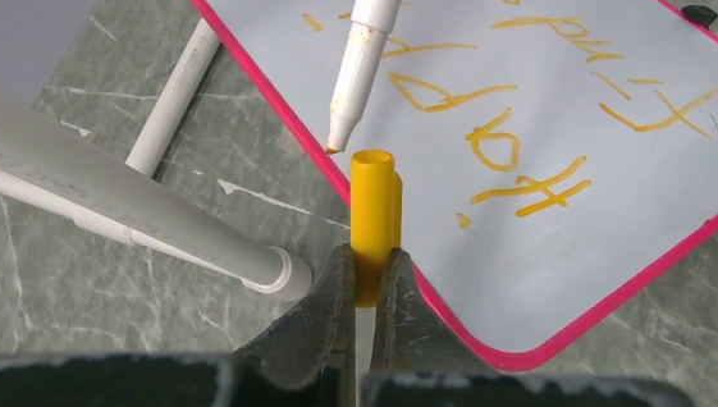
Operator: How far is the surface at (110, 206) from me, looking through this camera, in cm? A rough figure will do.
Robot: 25 cm
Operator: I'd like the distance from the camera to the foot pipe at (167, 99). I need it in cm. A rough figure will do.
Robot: 52 cm
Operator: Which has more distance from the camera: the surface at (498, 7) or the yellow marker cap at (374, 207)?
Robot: The surface at (498, 7)
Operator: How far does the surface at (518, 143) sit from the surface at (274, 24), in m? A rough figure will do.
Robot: 0.14 m
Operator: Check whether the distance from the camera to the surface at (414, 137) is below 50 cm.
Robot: Yes
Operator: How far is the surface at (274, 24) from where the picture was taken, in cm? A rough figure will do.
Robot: 29 cm
